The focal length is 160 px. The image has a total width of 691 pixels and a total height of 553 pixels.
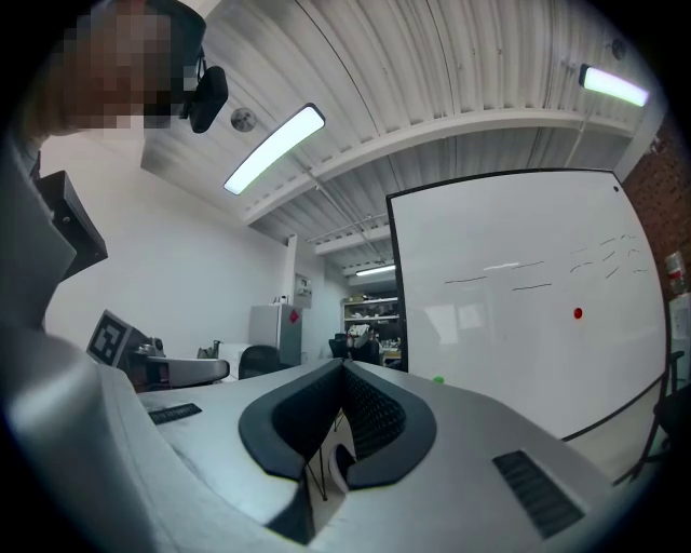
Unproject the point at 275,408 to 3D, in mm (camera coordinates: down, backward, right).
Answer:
(63, -62, -32)

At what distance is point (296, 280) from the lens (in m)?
3.136

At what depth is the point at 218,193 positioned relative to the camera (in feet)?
6.668

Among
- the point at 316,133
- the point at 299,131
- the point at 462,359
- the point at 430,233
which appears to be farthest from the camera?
the point at 316,133

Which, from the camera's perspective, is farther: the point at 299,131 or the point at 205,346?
the point at 205,346

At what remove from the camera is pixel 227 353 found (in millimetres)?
1419

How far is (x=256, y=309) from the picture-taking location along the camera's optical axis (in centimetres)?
226.6

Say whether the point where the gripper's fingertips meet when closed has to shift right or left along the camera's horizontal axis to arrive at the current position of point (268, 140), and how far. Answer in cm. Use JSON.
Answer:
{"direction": "left", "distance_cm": 61.2}

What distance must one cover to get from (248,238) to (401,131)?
274.1 cm

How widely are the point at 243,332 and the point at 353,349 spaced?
172.5 cm

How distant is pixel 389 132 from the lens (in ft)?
4.539

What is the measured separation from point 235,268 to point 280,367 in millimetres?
2077

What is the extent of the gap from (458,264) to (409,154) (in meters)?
1.905

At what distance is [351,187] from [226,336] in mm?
2832

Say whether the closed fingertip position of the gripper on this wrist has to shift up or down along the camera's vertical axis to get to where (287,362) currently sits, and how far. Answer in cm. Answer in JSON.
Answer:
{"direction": "down", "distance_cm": 117.3}

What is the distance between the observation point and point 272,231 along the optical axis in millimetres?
3190

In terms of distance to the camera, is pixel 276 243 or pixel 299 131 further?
pixel 276 243

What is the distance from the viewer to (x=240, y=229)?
2501 millimetres

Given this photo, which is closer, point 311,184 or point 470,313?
point 470,313

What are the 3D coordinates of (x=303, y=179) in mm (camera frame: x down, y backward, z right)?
(-1200, -1858, -493)

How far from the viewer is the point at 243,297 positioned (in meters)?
2.387

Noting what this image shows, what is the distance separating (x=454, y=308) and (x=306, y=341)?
3120 mm

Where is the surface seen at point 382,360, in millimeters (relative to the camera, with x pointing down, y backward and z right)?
(1303, -2315, 606)

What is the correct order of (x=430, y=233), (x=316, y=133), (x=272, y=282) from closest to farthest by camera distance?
(x=430, y=233)
(x=316, y=133)
(x=272, y=282)

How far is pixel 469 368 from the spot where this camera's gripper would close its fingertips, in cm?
47.4

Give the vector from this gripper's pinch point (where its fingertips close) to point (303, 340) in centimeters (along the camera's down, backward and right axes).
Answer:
(123.0, -293.4, -76.3)

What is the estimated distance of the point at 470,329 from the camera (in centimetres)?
37.9
